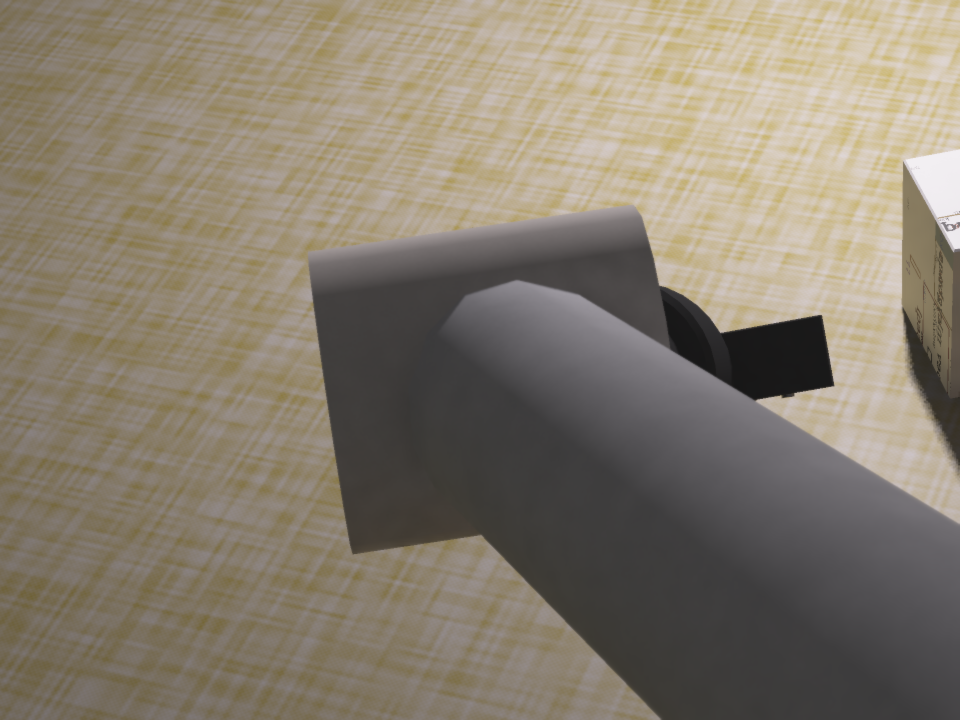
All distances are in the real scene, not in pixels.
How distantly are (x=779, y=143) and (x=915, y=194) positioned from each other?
163 mm

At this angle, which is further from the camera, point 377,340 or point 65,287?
point 65,287

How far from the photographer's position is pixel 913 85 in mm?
1288

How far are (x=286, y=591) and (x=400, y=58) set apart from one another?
0.37 metres

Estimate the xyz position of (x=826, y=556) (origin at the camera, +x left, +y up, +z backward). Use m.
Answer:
(-0.057, -0.033, -0.457)

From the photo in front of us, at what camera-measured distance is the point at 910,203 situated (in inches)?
43.95

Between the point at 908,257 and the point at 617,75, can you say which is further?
the point at 617,75

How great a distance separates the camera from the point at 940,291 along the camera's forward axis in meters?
1.10

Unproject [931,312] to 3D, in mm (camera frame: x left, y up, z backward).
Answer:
(-183, 19, -1116)

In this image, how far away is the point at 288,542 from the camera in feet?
3.56

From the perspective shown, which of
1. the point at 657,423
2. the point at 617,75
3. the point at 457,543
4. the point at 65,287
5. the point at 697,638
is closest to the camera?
the point at 697,638

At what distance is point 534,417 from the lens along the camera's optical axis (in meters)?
0.60

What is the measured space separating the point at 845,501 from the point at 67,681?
1.984ft

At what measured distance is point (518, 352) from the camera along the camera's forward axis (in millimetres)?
638

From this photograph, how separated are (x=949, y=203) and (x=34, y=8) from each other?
1.764 feet

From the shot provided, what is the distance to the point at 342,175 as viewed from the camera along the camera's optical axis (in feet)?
4.18

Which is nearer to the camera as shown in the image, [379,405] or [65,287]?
[379,405]

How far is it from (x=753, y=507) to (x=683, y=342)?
38.1cm

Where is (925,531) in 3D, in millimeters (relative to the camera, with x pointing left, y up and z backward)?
(-74, -29, -459)

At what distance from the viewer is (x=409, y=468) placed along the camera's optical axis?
0.70 metres

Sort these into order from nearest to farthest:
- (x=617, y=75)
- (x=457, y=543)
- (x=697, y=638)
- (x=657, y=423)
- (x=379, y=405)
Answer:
(x=697, y=638)
(x=657, y=423)
(x=379, y=405)
(x=457, y=543)
(x=617, y=75)

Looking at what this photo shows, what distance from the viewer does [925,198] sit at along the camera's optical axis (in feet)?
3.59

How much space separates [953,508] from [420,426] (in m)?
0.43
